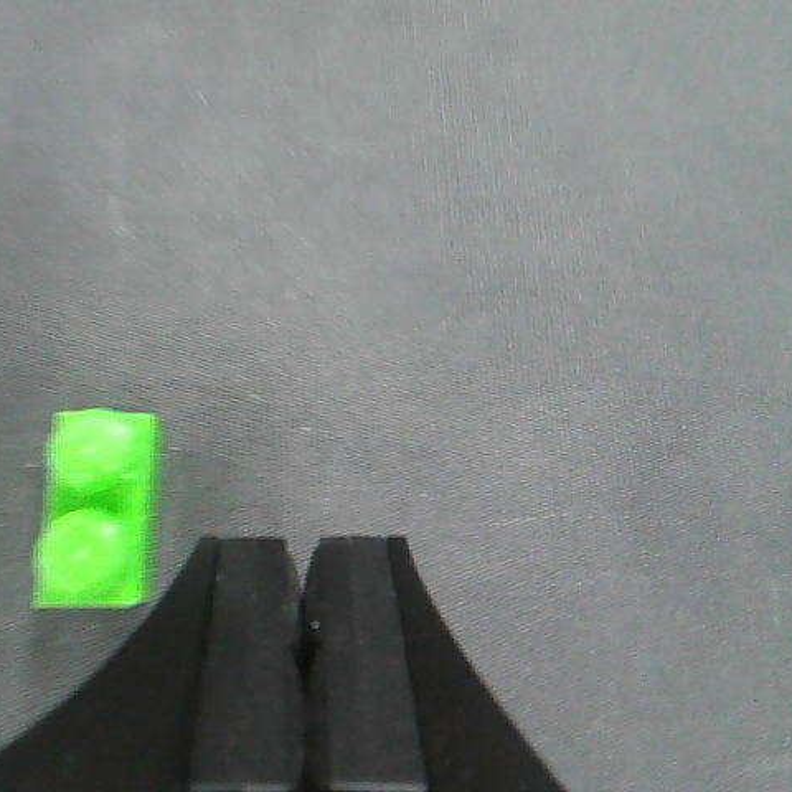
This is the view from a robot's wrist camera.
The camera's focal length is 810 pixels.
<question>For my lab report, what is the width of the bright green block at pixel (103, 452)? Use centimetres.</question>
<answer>3</answer>
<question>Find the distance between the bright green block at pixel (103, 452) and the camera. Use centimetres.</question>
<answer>26</answer>
